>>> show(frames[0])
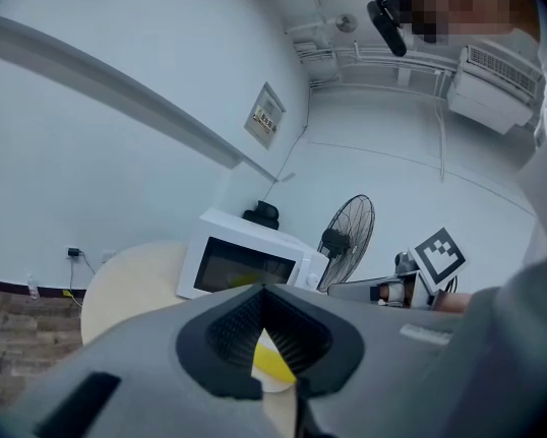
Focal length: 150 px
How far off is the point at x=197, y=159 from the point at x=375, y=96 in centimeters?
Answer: Looks like 234.7 cm.
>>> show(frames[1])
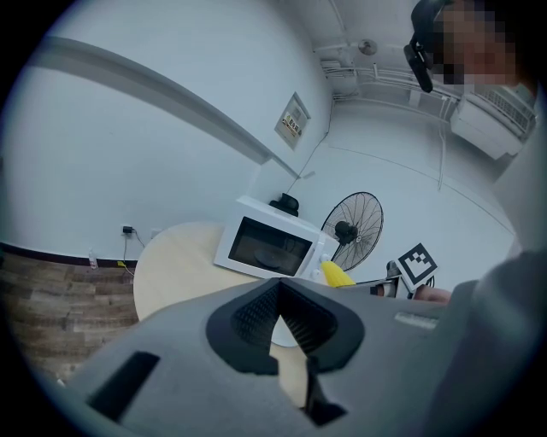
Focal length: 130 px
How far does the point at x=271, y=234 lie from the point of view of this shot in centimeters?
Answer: The camera is 43.4 cm from the point at x=271, y=234.
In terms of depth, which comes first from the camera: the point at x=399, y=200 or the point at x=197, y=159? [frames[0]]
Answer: The closer one is the point at x=197, y=159.
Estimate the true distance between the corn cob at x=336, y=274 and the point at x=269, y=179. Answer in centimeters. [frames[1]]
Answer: Close to 143.7 cm.
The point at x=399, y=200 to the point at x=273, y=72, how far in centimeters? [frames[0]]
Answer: Around 180.3 cm, point to point.
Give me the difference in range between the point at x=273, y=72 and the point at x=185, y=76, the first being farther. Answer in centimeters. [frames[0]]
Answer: That's about 54.3 cm.
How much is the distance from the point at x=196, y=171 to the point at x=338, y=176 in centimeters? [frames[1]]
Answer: approx 166.4 cm
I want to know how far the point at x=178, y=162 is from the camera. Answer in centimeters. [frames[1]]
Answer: Approximately 81.7 cm.
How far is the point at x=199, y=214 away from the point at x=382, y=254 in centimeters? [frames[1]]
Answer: I'd say 195.8 cm.
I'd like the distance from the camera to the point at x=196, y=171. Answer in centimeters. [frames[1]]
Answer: 96.1 cm from the camera.
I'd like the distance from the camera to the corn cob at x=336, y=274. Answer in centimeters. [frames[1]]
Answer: 24.1 cm or so.
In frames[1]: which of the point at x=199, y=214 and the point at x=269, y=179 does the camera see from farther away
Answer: The more distant is the point at x=269, y=179.
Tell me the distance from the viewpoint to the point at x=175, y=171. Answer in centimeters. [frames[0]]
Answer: It's about 98.0 cm away.
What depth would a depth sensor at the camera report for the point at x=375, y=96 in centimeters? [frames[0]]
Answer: About 150.4 cm from the camera.
